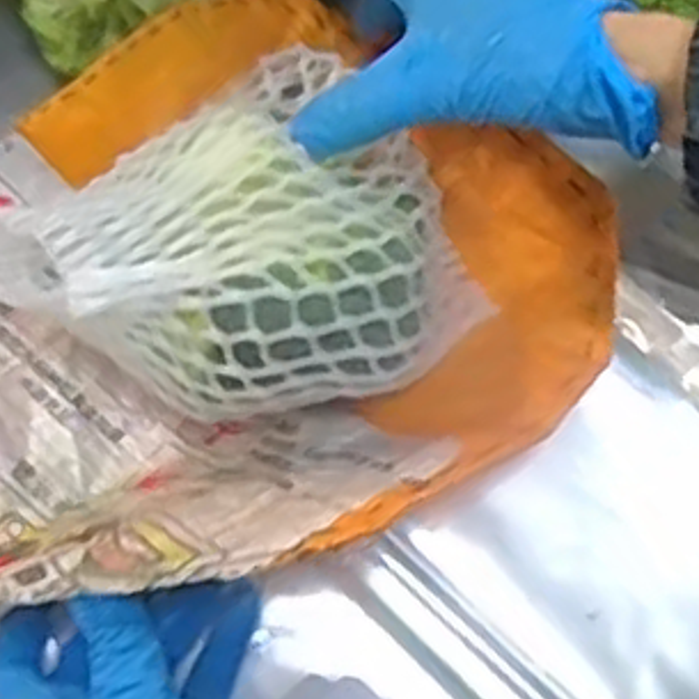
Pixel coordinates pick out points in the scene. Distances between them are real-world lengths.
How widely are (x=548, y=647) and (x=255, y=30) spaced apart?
0.285 m

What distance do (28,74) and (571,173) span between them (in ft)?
0.834

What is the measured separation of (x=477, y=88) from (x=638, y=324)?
0.154 metres

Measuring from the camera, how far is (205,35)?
21.47 inches

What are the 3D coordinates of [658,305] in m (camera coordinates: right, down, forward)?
(0.132, -0.019, 0.558)

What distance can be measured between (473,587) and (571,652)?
0.047 meters

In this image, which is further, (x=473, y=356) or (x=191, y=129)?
(x=473, y=356)

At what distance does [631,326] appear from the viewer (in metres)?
0.555

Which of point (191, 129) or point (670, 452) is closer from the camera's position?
point (191, 129)

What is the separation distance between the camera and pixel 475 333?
539 millimetres

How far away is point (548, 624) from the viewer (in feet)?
1.738

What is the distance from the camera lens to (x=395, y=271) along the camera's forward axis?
45.7 cm

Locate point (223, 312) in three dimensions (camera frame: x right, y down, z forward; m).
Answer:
(-0.043, -0.012, 0.444)

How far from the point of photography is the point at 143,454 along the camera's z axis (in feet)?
1.782

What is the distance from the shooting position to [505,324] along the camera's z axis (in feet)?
1.760

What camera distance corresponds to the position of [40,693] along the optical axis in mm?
449

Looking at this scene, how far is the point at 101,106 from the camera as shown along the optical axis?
530mm

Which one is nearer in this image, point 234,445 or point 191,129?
point 191,129

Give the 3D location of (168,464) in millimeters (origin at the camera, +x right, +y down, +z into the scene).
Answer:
(-74, 47, 536)

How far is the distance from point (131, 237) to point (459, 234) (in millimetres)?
166

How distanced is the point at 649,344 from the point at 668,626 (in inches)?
4.60
